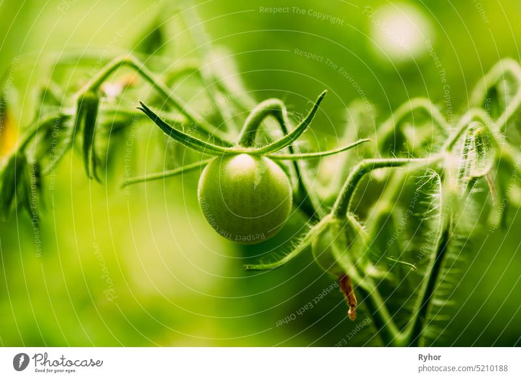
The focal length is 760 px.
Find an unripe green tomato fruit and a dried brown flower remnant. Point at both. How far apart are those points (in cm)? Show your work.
Unripe green tomato fruit: pixel (245, 197), depth ≈ 15.0 cm
Dried brown flower remnant: pixel (348, 295), depth ≈ 16.5 cm
Offset in the image plane ≈ 3.1 cm
Depth offset = 16.5 − 15.0 = 1.5 cm
Distance = √(offset in the image plane² + depth offset²) = √(3.1² + 1.5²) = 3.4 cm
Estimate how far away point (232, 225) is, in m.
0.153
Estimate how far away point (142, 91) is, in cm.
19.8
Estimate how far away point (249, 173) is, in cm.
15.0
